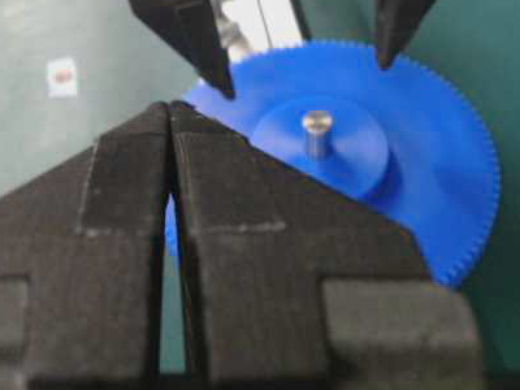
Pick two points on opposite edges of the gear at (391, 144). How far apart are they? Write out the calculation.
Actual size ≈ 12.1 cm
Edges: (263, 54), (494, 218)
Apparent size = √((494 − 263)² + (218 − 54)²) = 283 px
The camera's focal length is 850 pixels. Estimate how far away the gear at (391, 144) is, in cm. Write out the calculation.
Depth = focal length × actual size ÷ apparent size = 850 × 12.1 ÷ 283 = 36.3 cm
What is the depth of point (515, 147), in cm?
39.0
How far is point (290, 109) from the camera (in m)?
0.354
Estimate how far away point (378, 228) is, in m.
0.095
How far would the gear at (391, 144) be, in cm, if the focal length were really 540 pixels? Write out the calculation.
Depth = focal length × actual size ÷ apparent size = 540 × 12.1 ÷ 283 = 23.1 cm
